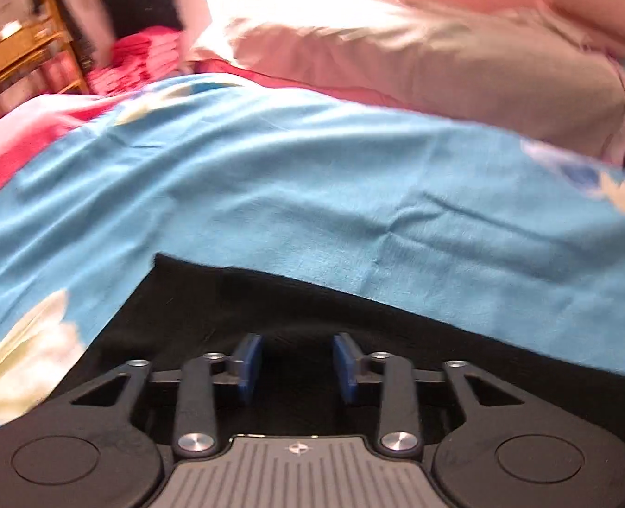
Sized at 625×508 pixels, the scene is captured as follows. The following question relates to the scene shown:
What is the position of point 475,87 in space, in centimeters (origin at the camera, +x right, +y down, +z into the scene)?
(32.1, -32.4, 56.7)

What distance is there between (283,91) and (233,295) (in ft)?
0.876

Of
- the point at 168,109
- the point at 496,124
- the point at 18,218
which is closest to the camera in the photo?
the point at 18,218

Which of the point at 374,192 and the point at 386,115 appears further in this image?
the point at 386,115

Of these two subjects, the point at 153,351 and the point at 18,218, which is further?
the point at 18,218

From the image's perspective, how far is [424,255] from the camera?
210 mm

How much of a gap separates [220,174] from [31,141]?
0.322 meters

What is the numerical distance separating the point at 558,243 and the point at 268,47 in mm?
780

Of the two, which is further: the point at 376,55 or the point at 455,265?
the point at 376,55

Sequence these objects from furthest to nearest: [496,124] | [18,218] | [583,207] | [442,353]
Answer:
[496,124]
[18,218]
[583,207]
[442,353]

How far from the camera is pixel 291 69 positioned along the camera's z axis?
736mm

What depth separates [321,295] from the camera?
0.193m

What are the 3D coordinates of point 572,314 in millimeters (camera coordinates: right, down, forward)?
(158, 36, 164)

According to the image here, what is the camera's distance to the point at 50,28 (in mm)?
1013

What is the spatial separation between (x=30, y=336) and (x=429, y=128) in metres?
0.380

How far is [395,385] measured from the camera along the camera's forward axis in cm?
7.8

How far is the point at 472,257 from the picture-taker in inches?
7.93

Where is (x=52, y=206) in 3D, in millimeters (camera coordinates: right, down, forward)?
(-283, -54, 298)

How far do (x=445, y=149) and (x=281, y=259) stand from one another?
0.161m

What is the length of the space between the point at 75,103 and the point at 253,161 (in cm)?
38.4

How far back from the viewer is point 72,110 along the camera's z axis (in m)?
0.388

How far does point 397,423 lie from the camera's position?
62 millimetres

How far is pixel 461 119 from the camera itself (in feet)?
2.051
